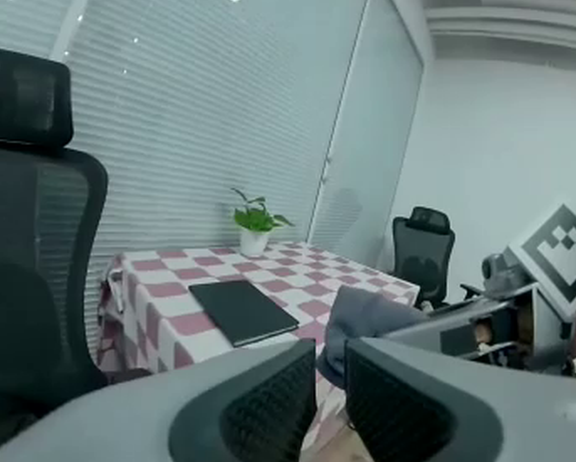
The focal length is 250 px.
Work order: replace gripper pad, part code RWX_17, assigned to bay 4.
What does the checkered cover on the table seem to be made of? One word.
Fabric

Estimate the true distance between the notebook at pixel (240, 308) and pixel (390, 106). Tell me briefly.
distance from the notebook at pixel (240, 308) to pixel (390, 106) is roughly 170.5 centimetres

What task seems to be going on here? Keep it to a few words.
Wiping or clearing a table

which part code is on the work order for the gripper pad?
The part code on the work order is RWX_17.

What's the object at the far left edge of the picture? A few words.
Black office chair

